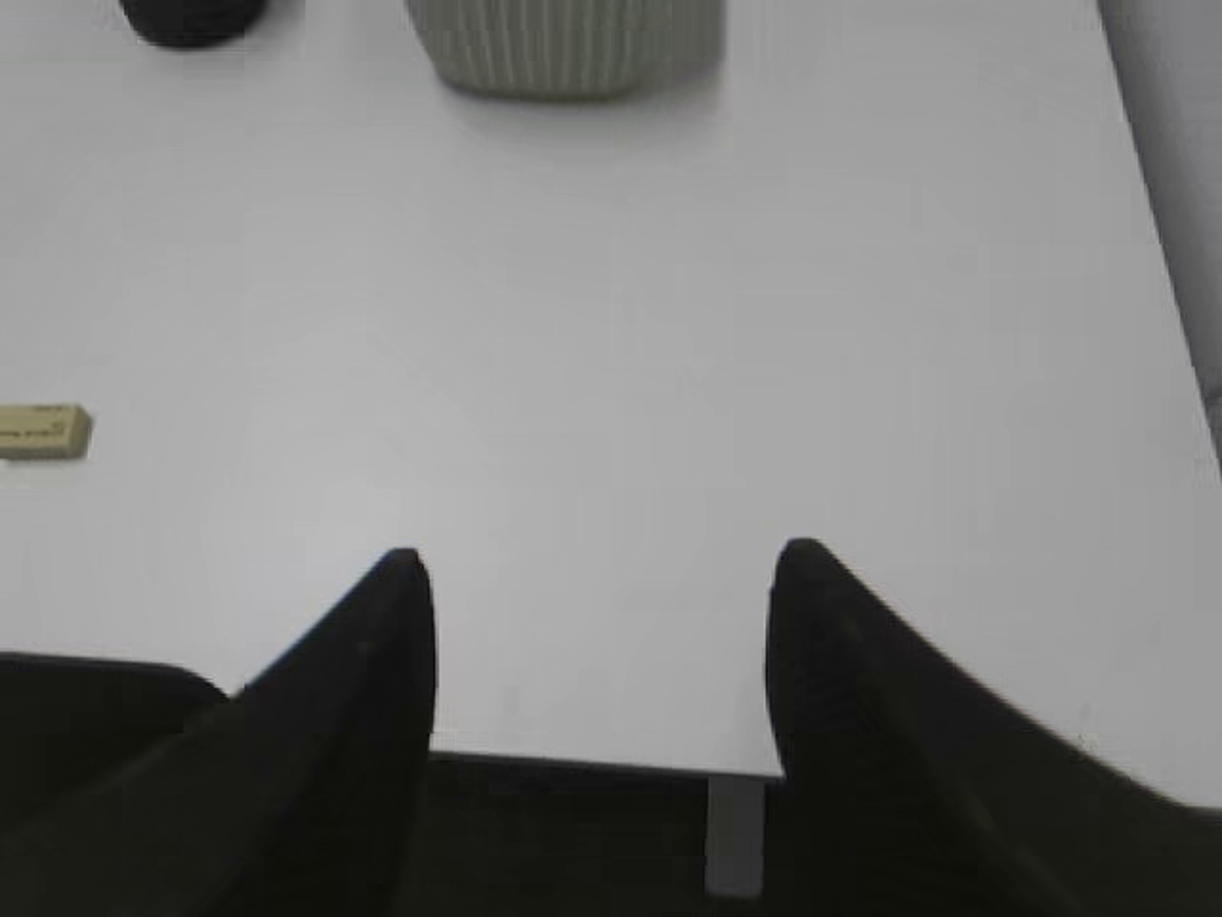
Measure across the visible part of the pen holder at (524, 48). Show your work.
True size ≈ 11.8 cm
Opposite edges: (428, 49), (659, 49)
Size in the image = 659 - 428 = 231 px
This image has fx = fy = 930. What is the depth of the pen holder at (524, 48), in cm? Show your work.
Distance = focal length · true size / size in the image = 930 · 11.8 / 231 = 47.5 cm
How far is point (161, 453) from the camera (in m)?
0.403
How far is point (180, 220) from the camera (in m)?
0.460
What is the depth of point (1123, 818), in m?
0.065
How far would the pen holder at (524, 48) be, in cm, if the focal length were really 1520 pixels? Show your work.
Distance = focal length · true size / size in the image = 1520 · 11.8 / 231 = 77.6 cm
